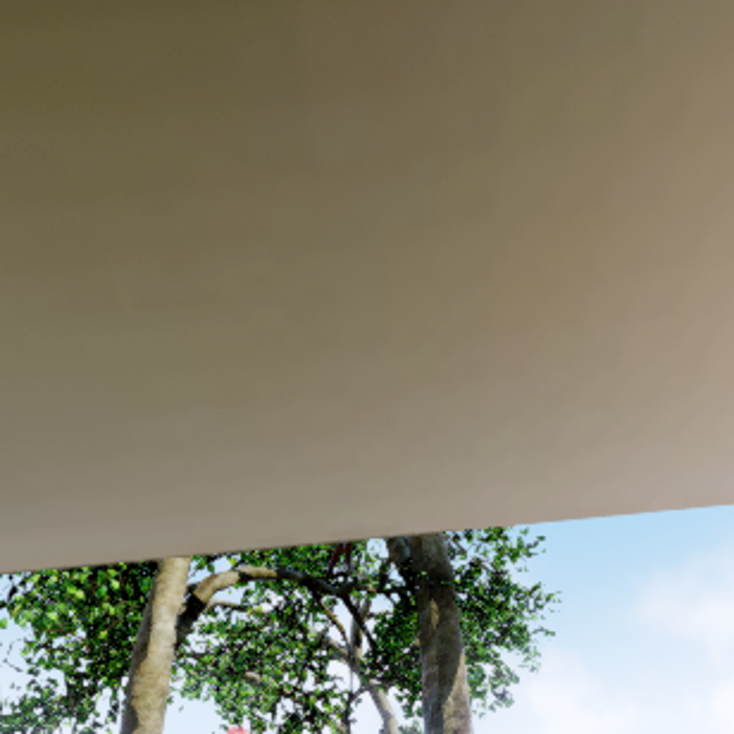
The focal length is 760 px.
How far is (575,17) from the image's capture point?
203 cm

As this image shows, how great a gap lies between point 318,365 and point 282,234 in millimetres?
539

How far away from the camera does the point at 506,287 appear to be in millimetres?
2579

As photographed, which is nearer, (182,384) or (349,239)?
(349,239)

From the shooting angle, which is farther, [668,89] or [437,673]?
[437,673]

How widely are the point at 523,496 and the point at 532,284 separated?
1200mm

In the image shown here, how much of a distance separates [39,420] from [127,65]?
1.38 metres

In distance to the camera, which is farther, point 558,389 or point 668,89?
point 558,389

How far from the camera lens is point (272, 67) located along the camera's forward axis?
6.82 feet

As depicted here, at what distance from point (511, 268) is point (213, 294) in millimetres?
951

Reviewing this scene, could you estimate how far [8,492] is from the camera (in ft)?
10.4

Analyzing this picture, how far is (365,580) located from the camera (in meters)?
25.4

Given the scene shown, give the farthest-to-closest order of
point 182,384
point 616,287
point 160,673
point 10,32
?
point 160,673 → point 182,384 → point 616,287 → point 10,32

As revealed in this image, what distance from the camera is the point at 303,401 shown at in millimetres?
2894

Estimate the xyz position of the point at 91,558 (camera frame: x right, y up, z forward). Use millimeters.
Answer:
(-1289, -916, 3538)

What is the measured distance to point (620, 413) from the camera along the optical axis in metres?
3.05

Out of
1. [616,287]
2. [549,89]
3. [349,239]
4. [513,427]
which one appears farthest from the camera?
[513,427]

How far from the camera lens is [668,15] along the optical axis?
2040 millimetres

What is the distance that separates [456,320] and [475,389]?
14.0 inches

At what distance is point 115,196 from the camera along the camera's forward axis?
229 cm

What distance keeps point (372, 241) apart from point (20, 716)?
9627 mm

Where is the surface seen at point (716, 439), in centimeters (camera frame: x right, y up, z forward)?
(150, -32, 320)

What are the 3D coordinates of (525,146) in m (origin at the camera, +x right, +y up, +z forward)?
(0.44, 0.58, 2.25)
